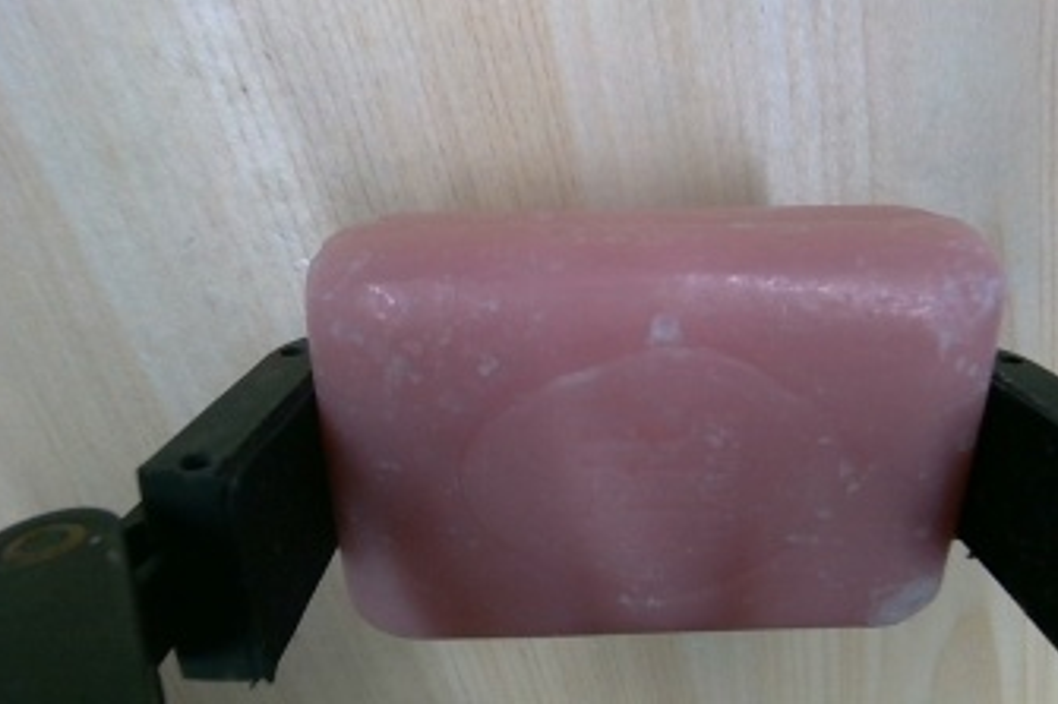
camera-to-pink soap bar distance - 2.9 inches
